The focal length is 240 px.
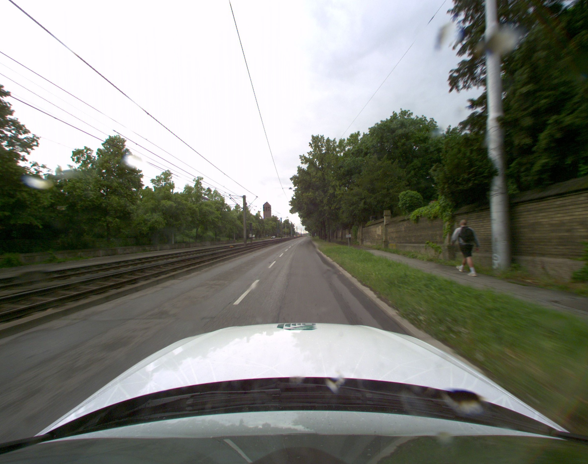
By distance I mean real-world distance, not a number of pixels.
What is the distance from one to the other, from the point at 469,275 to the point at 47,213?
104ft

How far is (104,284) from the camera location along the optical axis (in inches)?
320

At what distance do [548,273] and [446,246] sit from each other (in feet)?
13.4

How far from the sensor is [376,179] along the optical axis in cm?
2619

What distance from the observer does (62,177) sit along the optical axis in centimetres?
2315

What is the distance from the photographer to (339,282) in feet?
24.2

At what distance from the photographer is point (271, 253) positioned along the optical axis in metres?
19.6

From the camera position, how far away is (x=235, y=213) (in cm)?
6683

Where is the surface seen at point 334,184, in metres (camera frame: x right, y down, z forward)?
(5.42, -6.30, 31.56)

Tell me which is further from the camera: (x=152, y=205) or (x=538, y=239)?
(x=152, y=205)

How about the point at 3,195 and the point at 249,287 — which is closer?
the point at 249,287

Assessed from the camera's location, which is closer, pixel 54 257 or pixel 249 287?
pixel 249 287

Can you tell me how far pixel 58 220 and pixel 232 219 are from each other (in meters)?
33.4

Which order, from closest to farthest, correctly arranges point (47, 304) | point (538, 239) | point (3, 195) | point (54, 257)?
point (47, 304)
point (538, 239)
point (3, 195)
point (54, 257)

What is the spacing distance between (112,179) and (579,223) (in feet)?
109

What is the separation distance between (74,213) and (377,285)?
97.7 ft

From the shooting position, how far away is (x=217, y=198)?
5613cm

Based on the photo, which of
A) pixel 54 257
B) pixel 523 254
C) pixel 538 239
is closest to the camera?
pixel 538 239

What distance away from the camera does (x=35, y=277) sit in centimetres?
957

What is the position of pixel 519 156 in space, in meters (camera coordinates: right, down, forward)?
(7.21, -2.38, 7.61)

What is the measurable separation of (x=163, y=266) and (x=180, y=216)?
26236 millimetres

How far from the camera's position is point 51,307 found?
207 inches

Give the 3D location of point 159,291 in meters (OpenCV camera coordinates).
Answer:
(-3.74, 1.63, 6.58)
